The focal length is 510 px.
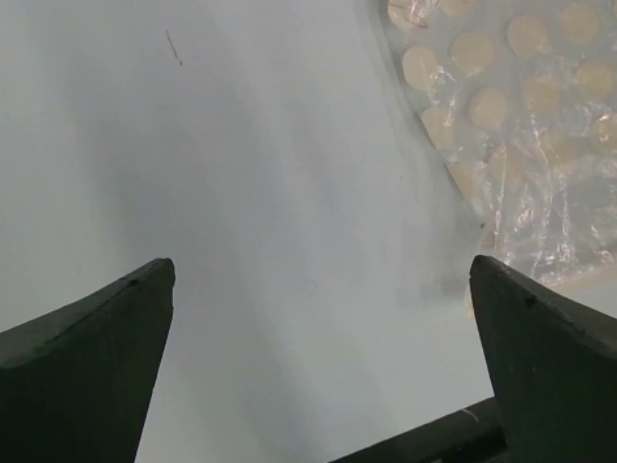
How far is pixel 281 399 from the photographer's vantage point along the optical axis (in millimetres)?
366

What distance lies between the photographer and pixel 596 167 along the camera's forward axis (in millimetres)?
350

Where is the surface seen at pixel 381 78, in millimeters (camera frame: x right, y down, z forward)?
(49, -104, 338)

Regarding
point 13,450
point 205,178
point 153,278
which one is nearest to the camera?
point 13,450

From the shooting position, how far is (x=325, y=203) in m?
0.35

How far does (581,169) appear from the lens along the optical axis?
1.149 feet

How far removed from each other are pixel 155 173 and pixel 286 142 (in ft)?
0.30

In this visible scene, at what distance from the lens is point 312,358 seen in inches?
14.27

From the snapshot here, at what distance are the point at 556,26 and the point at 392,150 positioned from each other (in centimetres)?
14.2

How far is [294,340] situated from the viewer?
0.36 meters

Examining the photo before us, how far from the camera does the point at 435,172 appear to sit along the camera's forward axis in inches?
13.68

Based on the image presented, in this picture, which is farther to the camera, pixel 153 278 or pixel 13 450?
pixel 153 278

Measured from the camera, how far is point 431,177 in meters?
0.35

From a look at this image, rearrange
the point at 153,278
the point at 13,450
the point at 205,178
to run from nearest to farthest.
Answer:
the point at 13,450 < the point at 153,278 < the point at 205,178

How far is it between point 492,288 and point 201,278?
252 millimetres

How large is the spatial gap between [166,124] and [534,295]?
0.927 feet

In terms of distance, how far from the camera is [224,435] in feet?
1.21

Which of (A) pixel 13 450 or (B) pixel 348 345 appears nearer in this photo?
(A) pixel 13 450

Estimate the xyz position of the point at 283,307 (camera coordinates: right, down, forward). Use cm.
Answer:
(-1.7, 5.1, 35.7)

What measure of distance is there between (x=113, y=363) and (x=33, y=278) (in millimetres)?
280

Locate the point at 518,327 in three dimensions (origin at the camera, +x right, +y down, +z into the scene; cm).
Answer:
(4.7, 2.1, 11.4)

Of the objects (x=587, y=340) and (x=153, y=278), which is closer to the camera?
(x=587, y=340)

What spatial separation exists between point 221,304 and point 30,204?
0.14 m
